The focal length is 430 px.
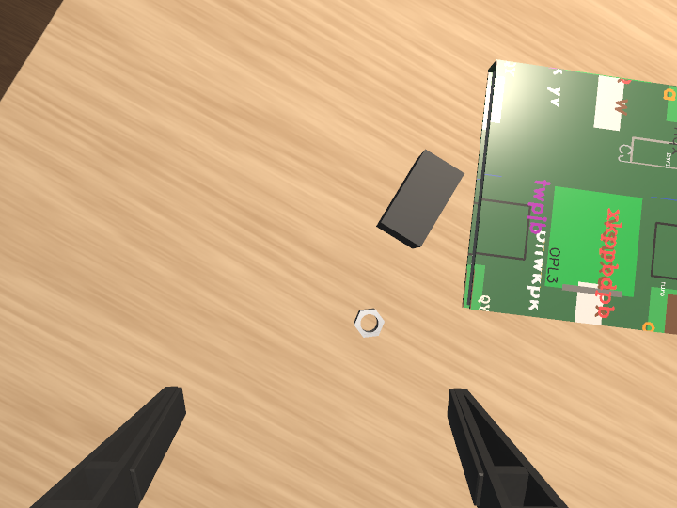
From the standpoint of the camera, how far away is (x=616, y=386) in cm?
21.9

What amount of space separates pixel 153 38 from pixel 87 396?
179 mm

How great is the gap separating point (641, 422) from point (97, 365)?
0.27 metres

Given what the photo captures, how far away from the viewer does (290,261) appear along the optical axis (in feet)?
0.70

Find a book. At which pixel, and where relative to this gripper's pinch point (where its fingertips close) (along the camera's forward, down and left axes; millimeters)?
[575, 199], offset (88, -68, -122)

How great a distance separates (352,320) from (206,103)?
0.428 feet

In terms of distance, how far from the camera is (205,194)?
0.21m

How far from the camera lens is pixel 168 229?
21.2 cm

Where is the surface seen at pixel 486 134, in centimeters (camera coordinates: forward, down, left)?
(21.8, -6.1, -7.5)

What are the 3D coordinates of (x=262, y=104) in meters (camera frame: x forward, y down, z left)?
(0.216, -0.075, 0.038)

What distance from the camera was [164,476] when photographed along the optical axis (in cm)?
20.7

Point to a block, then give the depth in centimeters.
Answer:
[420, 199], 20.0 centimeters

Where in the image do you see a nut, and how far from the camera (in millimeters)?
(375, 329), 208 millimeters

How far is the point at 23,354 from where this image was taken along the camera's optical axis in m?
0.21

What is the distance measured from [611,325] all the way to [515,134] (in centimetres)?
10.3

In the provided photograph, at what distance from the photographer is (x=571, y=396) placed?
0.22 m

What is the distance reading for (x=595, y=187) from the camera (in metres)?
0.21
